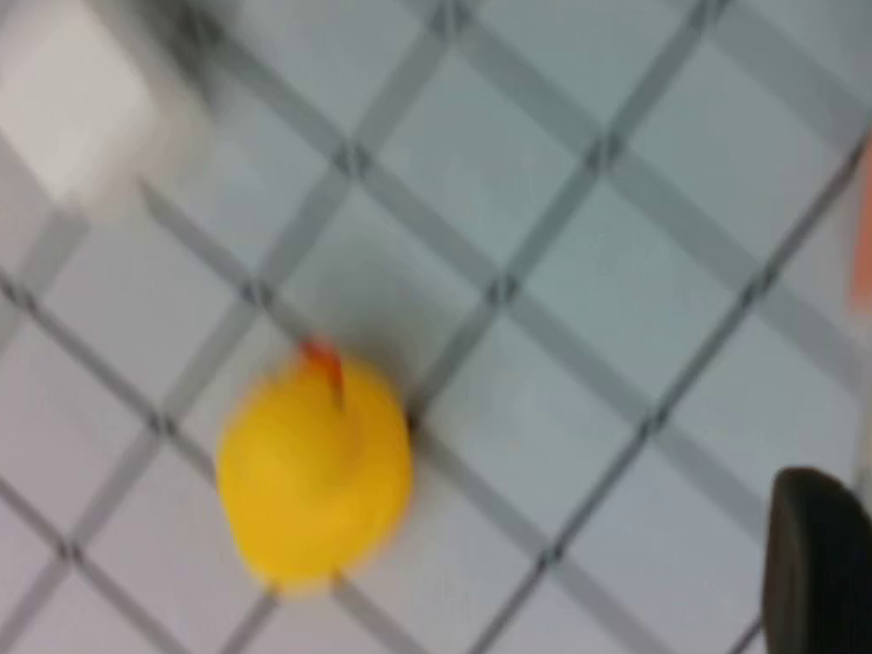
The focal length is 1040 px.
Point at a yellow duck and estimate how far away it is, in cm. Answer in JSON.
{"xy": [314, 469], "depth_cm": 24.7}
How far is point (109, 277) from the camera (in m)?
0.291
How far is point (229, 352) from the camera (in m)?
0.289
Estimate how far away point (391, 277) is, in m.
0.286
